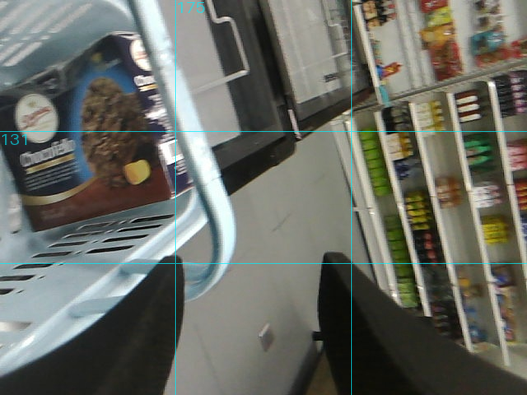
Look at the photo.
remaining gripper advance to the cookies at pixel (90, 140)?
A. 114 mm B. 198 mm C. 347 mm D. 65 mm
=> B. 198 mm
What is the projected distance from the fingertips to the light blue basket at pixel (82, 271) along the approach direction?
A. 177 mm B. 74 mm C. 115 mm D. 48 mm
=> C. 115 mm
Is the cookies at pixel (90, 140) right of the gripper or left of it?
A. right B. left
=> B. left
